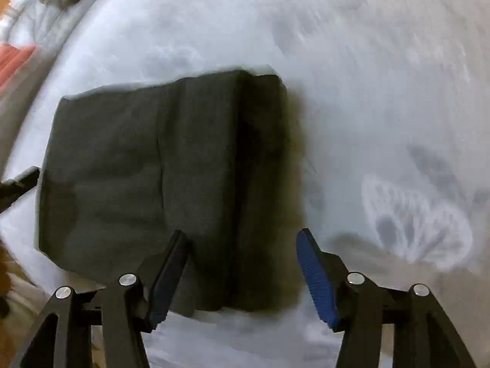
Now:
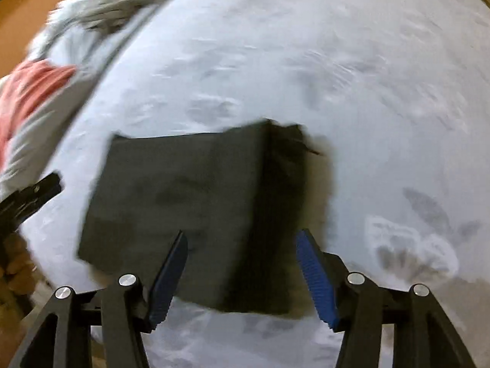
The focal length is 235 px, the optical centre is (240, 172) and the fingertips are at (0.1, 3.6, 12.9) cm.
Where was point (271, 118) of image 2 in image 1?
[239, 69]
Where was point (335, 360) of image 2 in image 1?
[333, 361]
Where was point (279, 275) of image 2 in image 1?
[257, 260]
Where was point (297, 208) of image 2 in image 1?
[276, 171]
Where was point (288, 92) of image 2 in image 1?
[257, 37]
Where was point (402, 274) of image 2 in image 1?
[410, 251]
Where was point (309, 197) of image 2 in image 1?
[290, 157]
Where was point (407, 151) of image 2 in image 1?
[405, 101]
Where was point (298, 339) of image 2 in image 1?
[285, 335]
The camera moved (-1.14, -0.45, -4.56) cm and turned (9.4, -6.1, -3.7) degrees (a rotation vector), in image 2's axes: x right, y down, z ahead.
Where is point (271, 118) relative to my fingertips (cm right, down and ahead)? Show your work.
Same point in image 1: (239, 69)
Lens distortion: too large to triangulate
Estimated depth: about 26.9 cm
Right of the camera: about 3.7 cm
Down from the camera: about -6.3 cm
Offset = (right, down, depth) - fingertips = (3.7, -6.3, 26.9) - (0.1, 3.6, 12.9) = (3.6, -9.9, 14.0) cm
Between the fingers? no
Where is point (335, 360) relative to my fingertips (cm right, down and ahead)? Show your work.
Same point in image 1: (333, 361)
Lens distortion: large, but it has little effect on this depth
With the camera's turn undone = (333, 361) rotated by (-9.4, 6.1, 3.7) degrees = (366, 457)
Disparity in y = 457 - 360 = 97 px
Pixels from centre = 457 - 172 = 285 px
Depth = (focal length * move down - pixels from centre * move ahead) / disparity = (235 * (-0.45) - 285 * (-4.56)) / 97 = (-105.75 - (-1299.6)) / 97 = 1193.85 / 97 = 12.3 cm
Right of the camera: about 7.1 cm
Down from the camera: about 14.1 cm
Offset = (right, down, depth) - fingertips = (7.1, 14.1, 12.3) - (0.1, 3.6, 12.9) = (7.0, 10.5, -0.6) cm
Between the fingers? no
